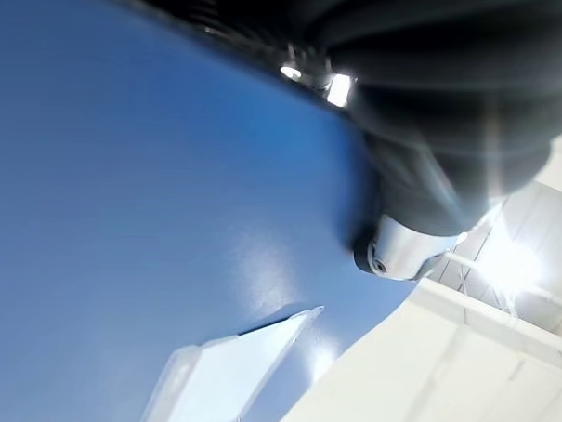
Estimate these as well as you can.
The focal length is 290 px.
Q: Check whether pixel (410, 198) lies at a greater depth than pixel (238, 336).
A: No.
Q: Which object, pixel (163, 380) or pixel (371, 97), has more distance to the camera? Reply in plain English.
A: Of the two, pixel (163, 380) and pixel (371, 97), the farther is pixel (163, 380).
Q: Give an estimate of the distance between pixel (142, 349) and pixel (410, 198). Reply in plain English.
A: Measured point to point, pixel (142, 349) and pixel (410, 198) are 3.8 in apart.
Q: Using depth, how far is pixel (362, 185) from pixel (95, 400)? Reply in plain English.
A: The 3D distance between pixel (362, 185) and pixel (95, 400) comes to 4.6 in.
